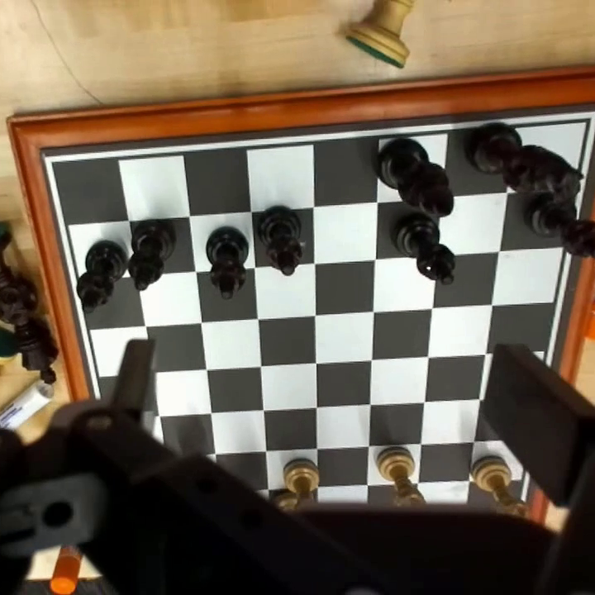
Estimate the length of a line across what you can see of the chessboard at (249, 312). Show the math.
Real size: about 37.3 cm
Opposite edges: (57, 329), (593, 282)
Size in pixels = sqrt((593 - 57)^2 + (329 - 282)^2) = 538 px
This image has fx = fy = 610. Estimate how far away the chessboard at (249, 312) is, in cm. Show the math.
Distance = focal length * real size / size in pixels = 610 * 37.3 / 538 = 42.3 cm
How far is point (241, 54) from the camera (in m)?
0.366
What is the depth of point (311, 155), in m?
0.373
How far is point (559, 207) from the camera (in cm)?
37.7
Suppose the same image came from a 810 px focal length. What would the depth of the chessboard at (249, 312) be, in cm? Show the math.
Distance = focal length * real size / size in pixels = 810 * 37.3 / 538 = 56.2 cm
